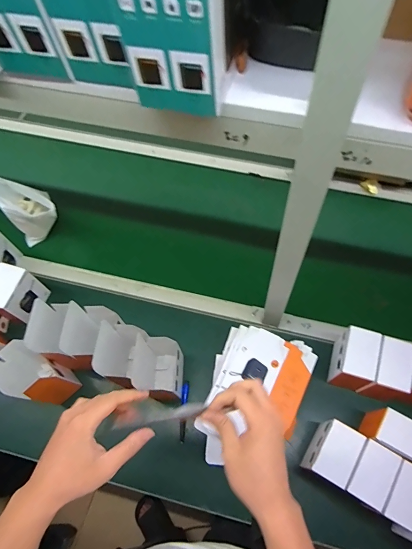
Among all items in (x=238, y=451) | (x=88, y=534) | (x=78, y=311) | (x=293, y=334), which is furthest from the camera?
(x=88, y=534)

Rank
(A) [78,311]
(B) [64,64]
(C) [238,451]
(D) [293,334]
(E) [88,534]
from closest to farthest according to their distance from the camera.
(C) [238,451] → (B) [64,64] → (A) [78,311] → (D) [293,334] → (E) [88,534]

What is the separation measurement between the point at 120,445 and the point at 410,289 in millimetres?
680

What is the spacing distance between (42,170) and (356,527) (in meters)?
1.289

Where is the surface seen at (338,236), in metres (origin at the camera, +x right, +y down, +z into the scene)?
(0.386, -0.105, 0.984)

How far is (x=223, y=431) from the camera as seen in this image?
35.5 centimetres

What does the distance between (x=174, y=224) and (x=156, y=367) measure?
1.496 feet

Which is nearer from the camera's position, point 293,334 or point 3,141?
point 293,334

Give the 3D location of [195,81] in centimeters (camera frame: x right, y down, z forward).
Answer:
(-0.9, -17.8, 34.7)

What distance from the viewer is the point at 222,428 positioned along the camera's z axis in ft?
1.175

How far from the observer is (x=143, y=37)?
327 millimetres

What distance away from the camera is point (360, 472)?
51.7 centimetres

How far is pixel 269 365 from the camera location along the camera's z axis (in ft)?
2.165

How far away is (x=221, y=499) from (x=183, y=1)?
75.1 centimetres

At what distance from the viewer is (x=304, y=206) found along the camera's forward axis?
0.434 meters

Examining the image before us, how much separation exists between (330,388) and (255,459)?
439 mm

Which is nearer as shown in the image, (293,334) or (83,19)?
(83,19)

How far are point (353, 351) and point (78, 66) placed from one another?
602 millimetres

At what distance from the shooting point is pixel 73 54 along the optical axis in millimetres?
389

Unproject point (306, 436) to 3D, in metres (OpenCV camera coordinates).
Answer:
(0.213, 0.344, 0.664)

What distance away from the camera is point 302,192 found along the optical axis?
16.61 inches

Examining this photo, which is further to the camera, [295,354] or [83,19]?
[295,354]

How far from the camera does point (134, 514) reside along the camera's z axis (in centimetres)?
115.1
